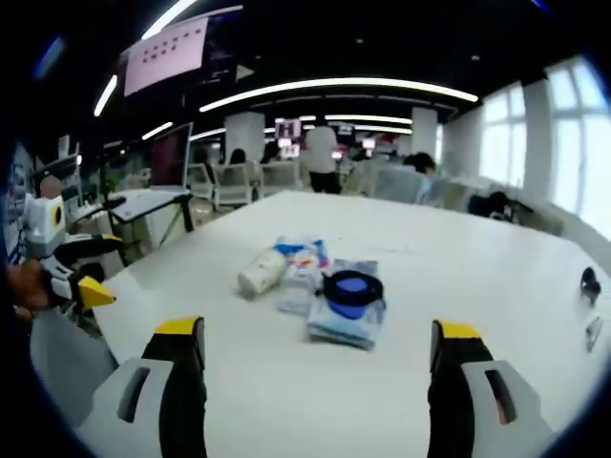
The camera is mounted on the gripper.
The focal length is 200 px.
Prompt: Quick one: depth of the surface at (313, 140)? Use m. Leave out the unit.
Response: 2.70

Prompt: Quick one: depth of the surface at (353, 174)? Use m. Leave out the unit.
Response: 3.34

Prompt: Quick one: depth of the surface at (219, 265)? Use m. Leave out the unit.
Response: 0.45

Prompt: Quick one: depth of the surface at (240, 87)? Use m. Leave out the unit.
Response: 3.51

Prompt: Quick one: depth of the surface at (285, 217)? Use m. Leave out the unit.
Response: 0.78

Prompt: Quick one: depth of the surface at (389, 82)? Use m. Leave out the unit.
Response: 3.03

